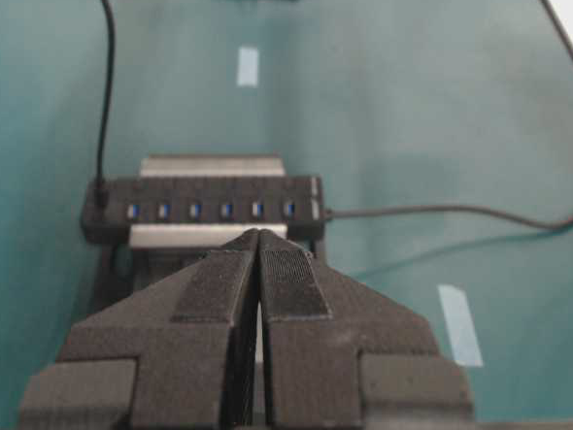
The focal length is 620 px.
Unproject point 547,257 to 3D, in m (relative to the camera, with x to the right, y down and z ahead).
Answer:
(0.187, 0.031, 0.445)

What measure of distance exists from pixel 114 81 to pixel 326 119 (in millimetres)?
194

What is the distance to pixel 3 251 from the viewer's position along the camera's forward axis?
0.432 meters

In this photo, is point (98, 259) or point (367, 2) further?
point (367, 2)

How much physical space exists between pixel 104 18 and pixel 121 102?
129 millimetres

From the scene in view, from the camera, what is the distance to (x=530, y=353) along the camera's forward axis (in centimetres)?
39.6

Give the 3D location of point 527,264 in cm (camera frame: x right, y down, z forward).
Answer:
(17.1, 3.5, 44.0)

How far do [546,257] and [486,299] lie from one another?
0.062m

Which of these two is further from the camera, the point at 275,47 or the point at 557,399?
the point at 275,47

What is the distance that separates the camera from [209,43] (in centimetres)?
59.2

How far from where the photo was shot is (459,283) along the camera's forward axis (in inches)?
16.86

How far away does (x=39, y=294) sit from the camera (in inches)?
16.20

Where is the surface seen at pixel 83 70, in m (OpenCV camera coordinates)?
(-0.186, -0.132, 0.561)

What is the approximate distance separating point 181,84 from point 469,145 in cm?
25.6

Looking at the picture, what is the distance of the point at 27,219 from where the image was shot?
1.478ft

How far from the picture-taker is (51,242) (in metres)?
0.438

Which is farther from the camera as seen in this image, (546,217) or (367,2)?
(367,2)

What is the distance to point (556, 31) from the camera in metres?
0.624

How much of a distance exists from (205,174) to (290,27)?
0.843ft

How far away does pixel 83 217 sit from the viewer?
1.281 ft

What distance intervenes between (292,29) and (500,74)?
20.2 centimetres
